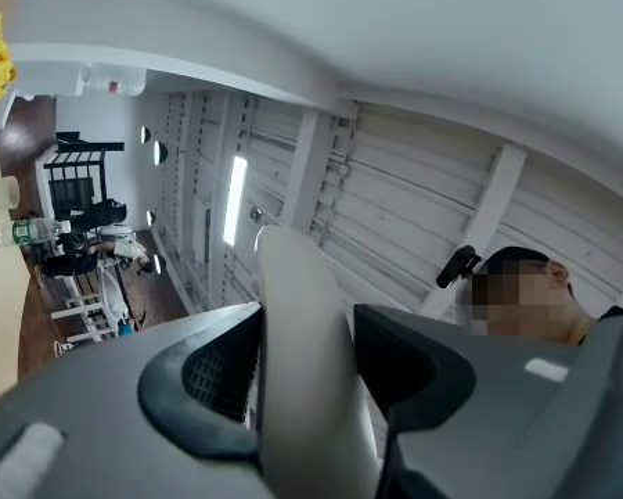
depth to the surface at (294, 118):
7.4 ft
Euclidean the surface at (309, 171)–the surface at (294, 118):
3.0 ft
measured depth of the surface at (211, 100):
11.4 ft
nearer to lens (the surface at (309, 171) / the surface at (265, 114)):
the surface at (309, 171)
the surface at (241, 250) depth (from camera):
12.3 ft
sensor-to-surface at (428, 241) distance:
5.7 ft
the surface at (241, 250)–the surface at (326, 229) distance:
6.5 ft
